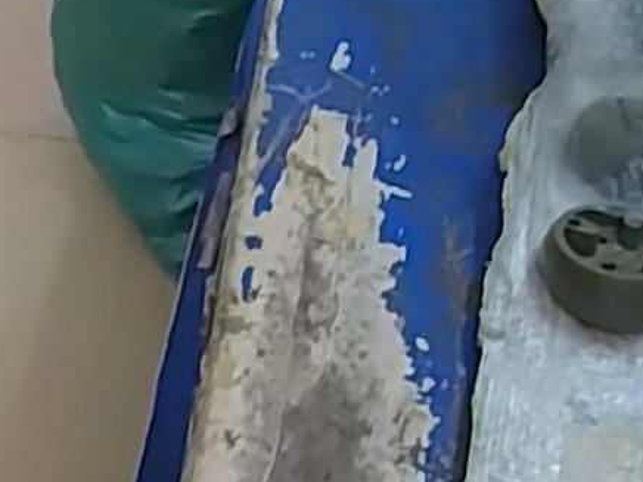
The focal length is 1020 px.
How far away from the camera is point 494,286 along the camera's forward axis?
0.363 metres

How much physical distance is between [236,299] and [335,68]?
5.45 inches

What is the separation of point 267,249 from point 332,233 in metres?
0.026

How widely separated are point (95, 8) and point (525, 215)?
33.71 inches

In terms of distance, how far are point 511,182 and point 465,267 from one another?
0.126 ft

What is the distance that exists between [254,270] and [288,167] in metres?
0.054

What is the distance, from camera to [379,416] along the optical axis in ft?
1.103

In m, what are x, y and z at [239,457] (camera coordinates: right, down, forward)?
(-0.026, 0.068, 0.321)

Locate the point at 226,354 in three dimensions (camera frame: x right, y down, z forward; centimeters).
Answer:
(-3.2, 3.8, 34.5)

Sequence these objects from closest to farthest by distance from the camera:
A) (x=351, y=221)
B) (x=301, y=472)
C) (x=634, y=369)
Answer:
(x=301, y=472) < (x=634, y=369) < (x=351, y=221)

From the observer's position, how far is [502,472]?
32.1 centimetres

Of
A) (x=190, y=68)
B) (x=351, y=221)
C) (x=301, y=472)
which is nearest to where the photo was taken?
(x=301, y=472)

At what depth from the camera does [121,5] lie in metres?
1.119

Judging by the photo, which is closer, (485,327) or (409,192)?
(485,327)

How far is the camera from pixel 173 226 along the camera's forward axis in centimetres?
117.6

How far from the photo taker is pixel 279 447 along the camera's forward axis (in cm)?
32.4

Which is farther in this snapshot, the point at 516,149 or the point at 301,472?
the point at 516,149

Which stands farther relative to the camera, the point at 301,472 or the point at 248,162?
the point at 248,162

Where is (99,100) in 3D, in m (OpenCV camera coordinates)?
(-0.259, -0.163, 1.184)

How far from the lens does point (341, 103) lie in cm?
43.6

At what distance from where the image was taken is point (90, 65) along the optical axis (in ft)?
3.843

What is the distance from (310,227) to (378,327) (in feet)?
0.170

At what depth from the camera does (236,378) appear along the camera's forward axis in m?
0.339
